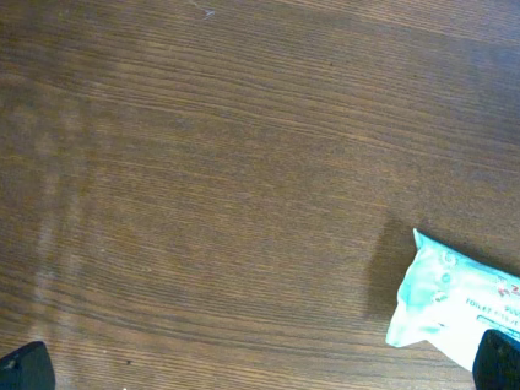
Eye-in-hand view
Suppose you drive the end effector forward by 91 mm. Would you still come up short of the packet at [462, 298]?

Yes

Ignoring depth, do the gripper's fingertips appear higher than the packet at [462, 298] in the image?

No

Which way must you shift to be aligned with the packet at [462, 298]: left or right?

right

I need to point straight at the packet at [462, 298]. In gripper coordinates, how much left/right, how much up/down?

139 mm right and 89 mm down

